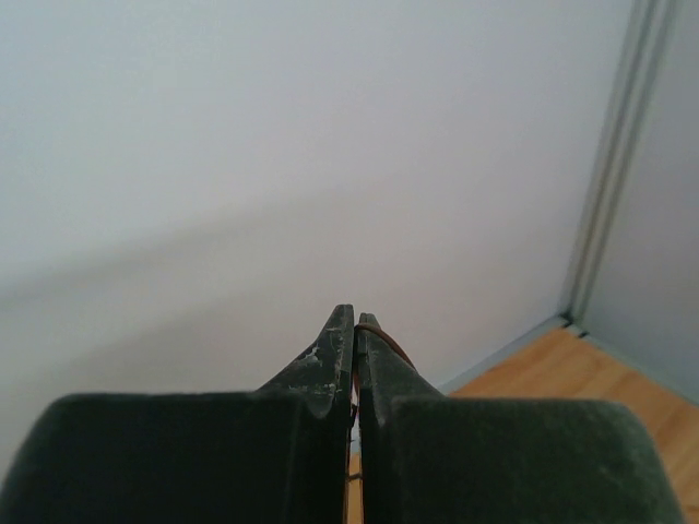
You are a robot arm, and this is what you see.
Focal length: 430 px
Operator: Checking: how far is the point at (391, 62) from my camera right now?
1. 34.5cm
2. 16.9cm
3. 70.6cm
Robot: 1
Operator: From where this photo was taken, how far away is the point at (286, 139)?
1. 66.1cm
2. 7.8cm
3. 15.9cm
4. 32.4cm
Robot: 4
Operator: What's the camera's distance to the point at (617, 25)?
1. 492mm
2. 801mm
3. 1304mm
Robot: 1
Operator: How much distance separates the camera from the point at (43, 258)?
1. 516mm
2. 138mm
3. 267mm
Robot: 3
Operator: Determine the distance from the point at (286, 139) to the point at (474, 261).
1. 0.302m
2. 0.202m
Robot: 1
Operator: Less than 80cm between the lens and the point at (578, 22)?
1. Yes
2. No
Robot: 1
